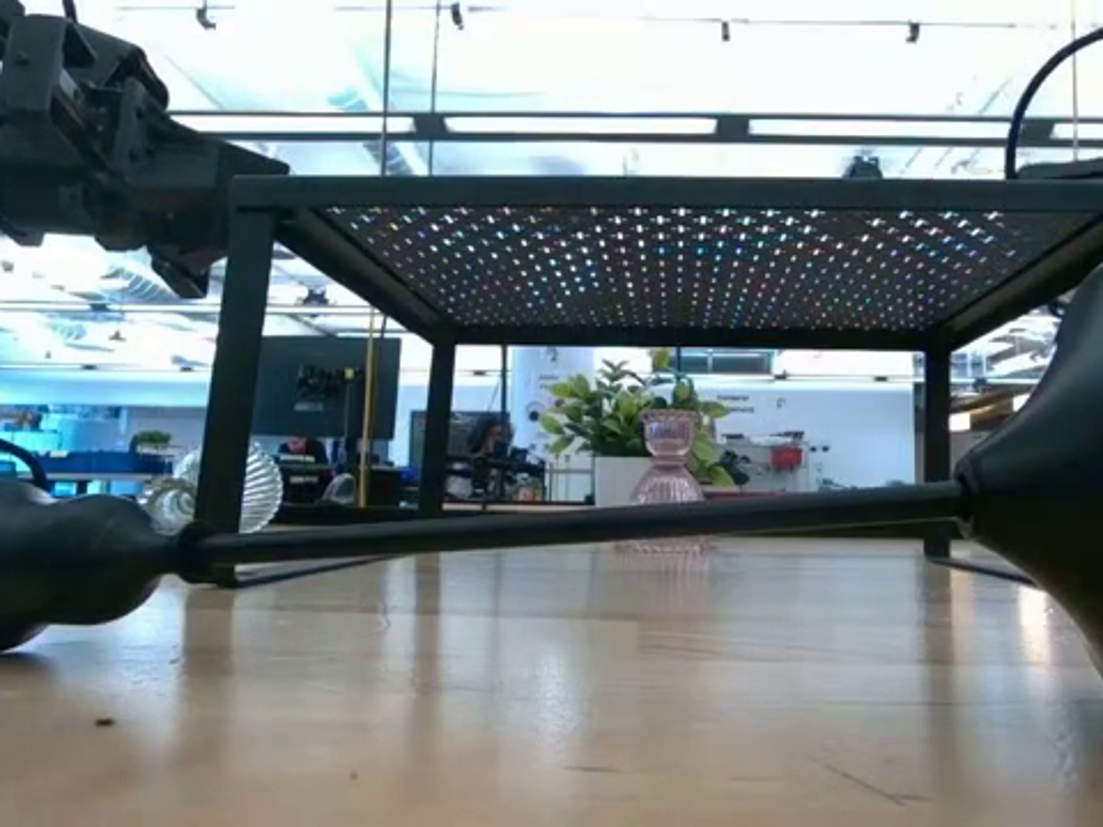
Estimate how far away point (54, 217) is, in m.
0.385
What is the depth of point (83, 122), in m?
0.347
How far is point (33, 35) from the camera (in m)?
0.320
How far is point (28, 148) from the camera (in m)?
0.321
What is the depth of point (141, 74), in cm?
42.1
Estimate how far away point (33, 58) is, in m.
0.318
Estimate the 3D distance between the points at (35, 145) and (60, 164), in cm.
1.4
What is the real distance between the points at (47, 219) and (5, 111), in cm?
9.0
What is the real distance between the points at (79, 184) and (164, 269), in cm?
8.0
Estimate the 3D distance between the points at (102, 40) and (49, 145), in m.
0.119
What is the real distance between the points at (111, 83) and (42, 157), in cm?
10.1
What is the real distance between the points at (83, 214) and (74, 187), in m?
0.014
